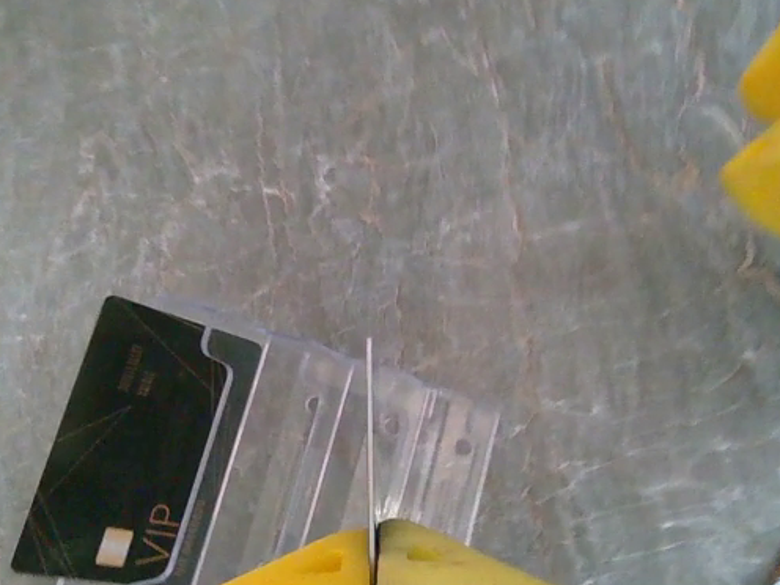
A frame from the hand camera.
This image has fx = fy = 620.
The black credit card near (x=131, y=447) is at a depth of 19.3 cm.
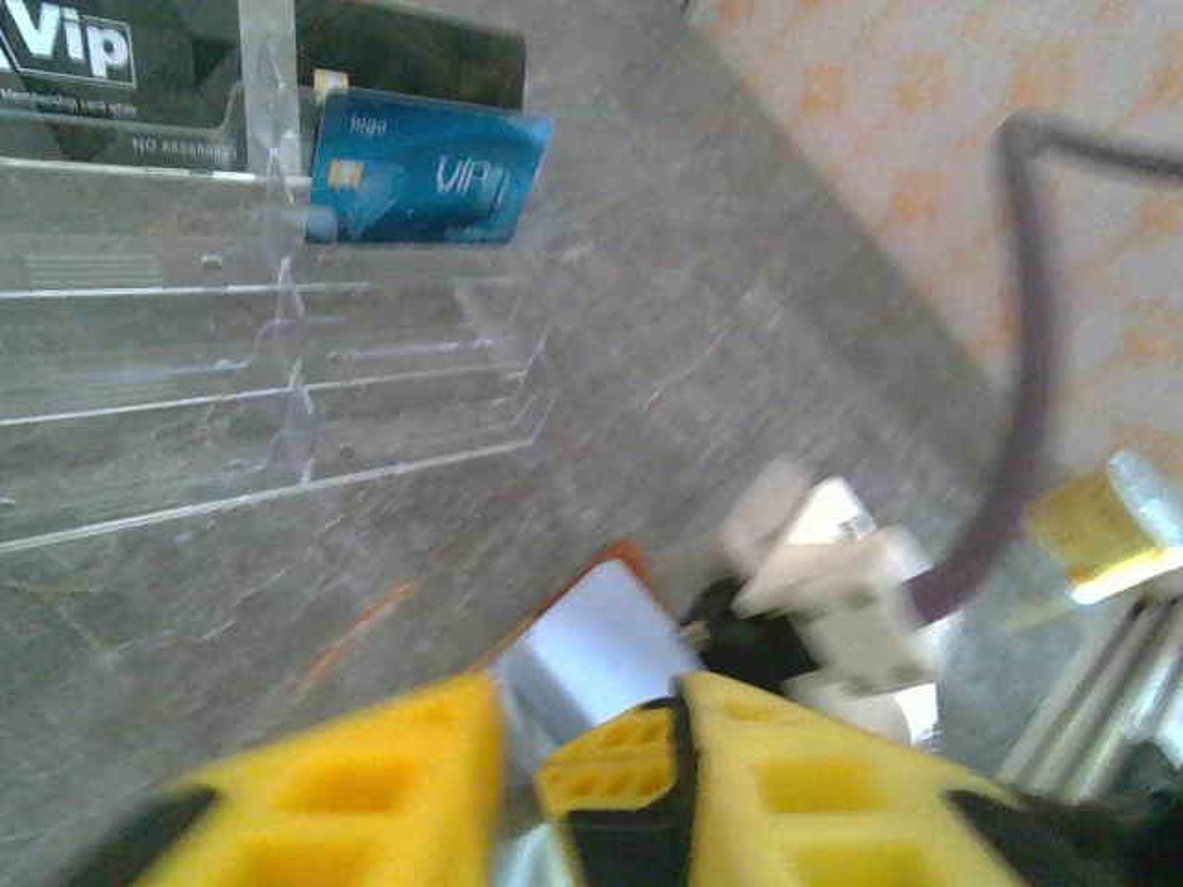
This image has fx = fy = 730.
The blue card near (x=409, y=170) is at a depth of 24.7 cm.
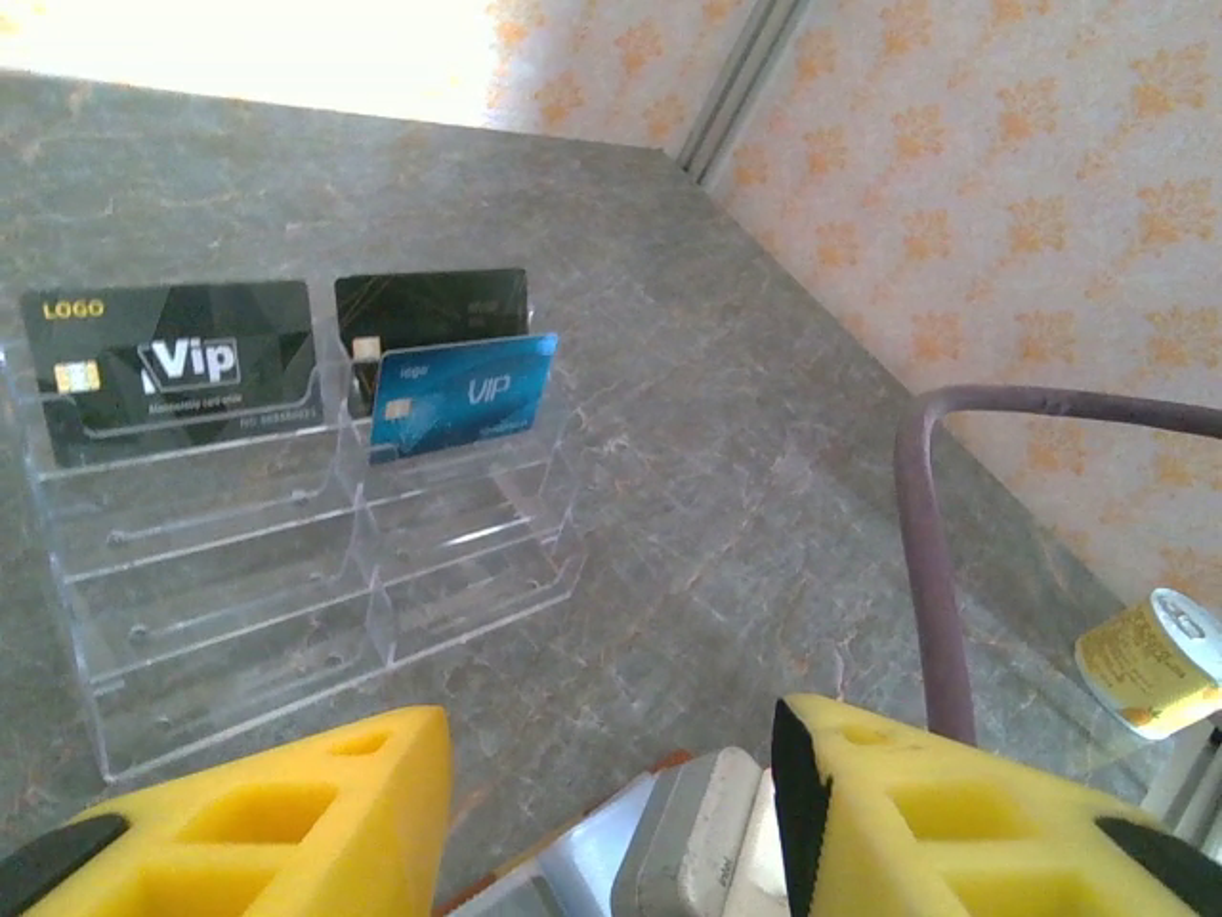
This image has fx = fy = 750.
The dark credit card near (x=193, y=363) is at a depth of 24.4 cm.
